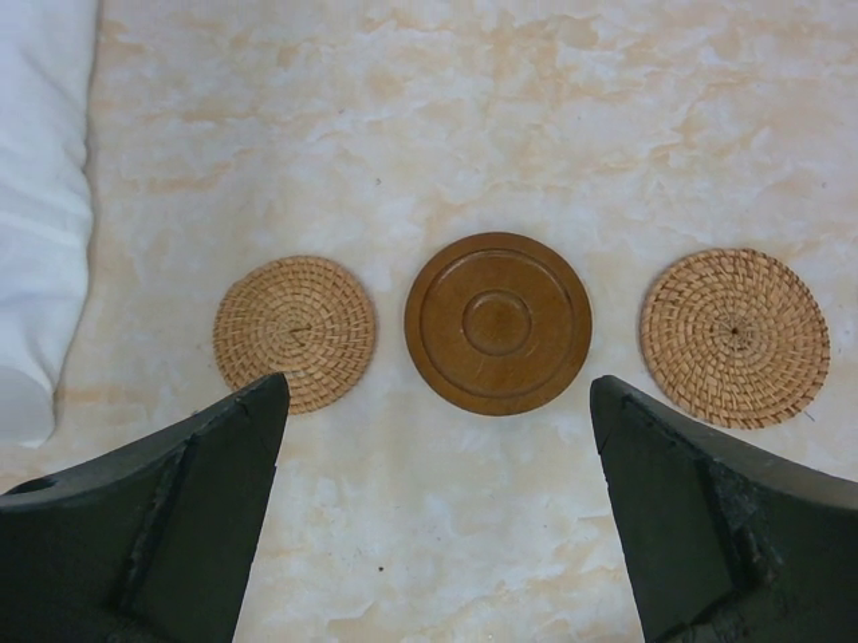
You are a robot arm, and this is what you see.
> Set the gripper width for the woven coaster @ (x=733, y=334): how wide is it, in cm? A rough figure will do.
11
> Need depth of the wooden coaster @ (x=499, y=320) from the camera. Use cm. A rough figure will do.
31
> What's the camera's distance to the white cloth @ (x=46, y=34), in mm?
345
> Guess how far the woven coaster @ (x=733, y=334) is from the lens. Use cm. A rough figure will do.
30
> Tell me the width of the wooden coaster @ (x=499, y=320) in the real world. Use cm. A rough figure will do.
11
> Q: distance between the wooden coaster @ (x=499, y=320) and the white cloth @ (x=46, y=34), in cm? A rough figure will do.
35
